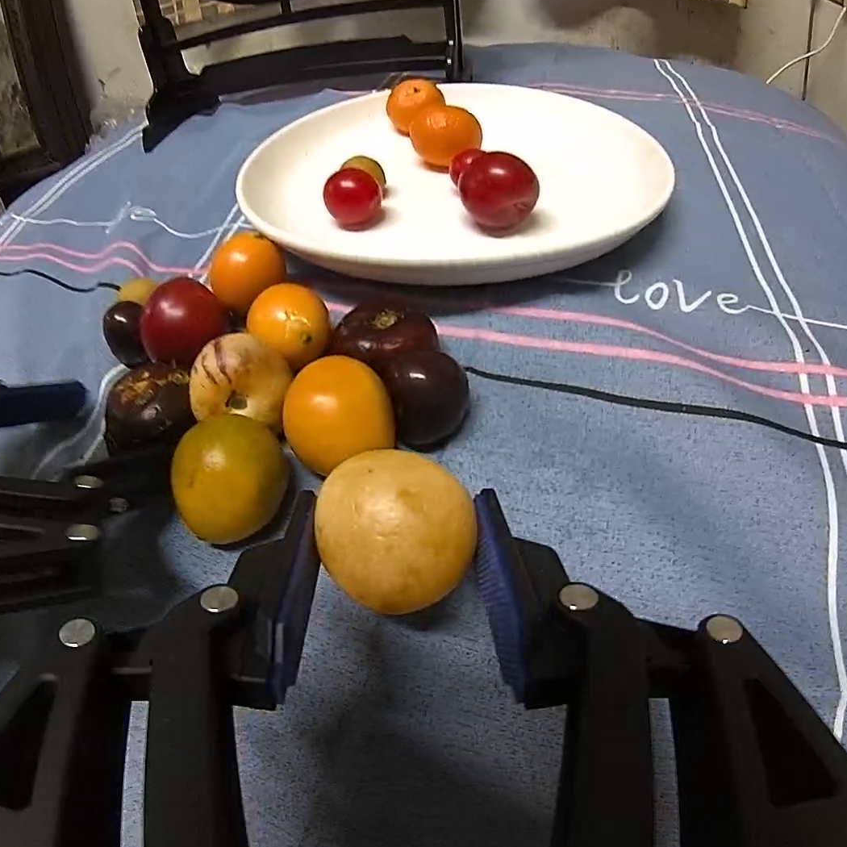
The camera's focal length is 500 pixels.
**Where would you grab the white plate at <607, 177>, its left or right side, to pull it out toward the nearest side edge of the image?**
right

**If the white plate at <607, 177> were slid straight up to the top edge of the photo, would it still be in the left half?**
no

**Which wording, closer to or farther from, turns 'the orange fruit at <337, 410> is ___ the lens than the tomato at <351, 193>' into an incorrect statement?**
farther from

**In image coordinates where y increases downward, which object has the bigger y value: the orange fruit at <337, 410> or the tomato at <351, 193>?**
the orange fruit

